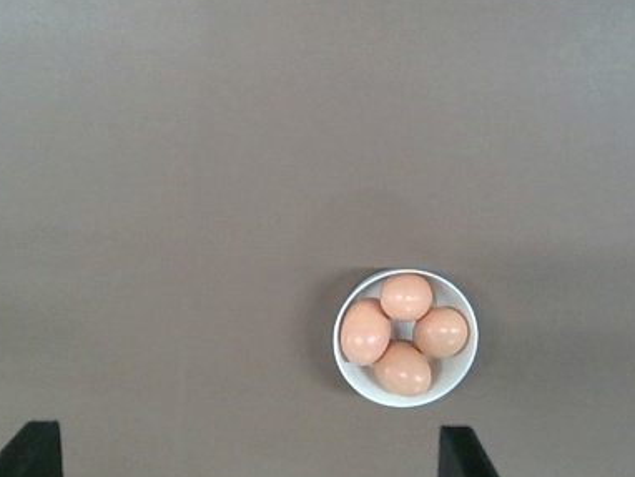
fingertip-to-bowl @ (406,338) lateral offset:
4.2 in to the right
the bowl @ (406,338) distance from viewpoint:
21.6 in
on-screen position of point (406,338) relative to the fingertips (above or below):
above
